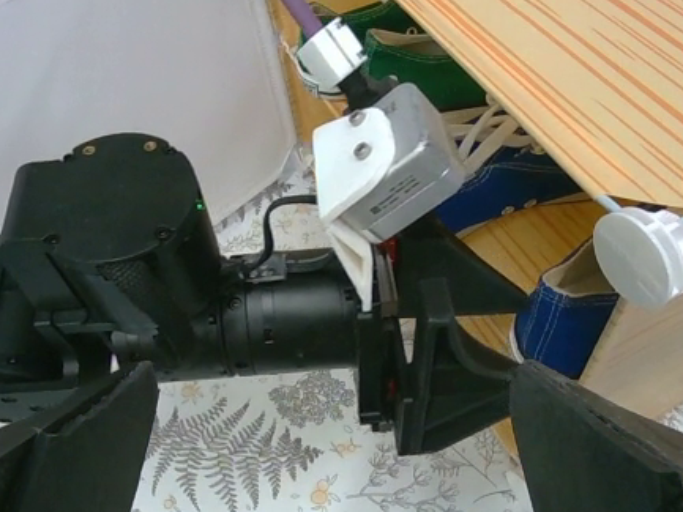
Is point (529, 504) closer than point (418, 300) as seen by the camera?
No

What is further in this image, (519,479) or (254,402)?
(254,402)

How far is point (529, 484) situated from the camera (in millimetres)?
132

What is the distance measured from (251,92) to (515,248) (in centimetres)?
28.7

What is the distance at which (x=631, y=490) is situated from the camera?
86mm

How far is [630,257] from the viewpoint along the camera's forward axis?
0.683ft

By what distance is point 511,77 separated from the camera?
0.886ft

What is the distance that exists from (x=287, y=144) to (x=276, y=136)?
0.023m

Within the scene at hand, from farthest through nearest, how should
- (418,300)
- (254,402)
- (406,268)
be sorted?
(254,402), (406,268), (418,300)

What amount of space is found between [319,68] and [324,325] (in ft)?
0.332

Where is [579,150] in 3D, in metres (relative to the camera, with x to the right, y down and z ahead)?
(0.092, -0.040, 0.241)

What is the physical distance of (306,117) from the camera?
0.634 meters

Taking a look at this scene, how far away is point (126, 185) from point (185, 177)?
20 mm

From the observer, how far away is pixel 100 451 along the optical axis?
11.2cm

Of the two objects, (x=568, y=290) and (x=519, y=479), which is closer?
(x=568, y=290)

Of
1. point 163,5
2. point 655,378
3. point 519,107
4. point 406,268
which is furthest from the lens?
point 163,5

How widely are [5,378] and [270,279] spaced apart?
4.53 inches

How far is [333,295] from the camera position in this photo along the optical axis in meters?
0.259

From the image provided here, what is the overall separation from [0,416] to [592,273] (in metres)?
0.287

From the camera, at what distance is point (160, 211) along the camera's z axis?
202mm

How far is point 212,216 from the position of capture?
2.043ft

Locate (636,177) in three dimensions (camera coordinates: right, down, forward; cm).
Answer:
(10.9, -2.9, 23.0)

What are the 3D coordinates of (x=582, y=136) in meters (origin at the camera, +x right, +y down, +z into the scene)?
(0.094, -0.047, 0.245)
